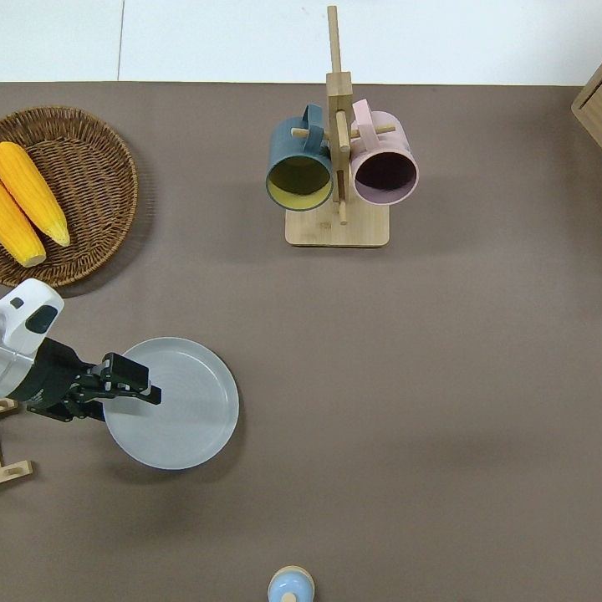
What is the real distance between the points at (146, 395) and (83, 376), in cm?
8.8
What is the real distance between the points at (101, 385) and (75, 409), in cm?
5.8
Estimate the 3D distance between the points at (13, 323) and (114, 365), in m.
0.115
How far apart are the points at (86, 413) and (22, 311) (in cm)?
19.5
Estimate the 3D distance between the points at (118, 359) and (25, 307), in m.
0.114
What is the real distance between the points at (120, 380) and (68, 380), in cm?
5.4
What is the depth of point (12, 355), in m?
0.580
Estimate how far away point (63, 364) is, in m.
0.637
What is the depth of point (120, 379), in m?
0.668
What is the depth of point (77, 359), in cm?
65.7
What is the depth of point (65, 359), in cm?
64.2
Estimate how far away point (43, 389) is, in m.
0.621
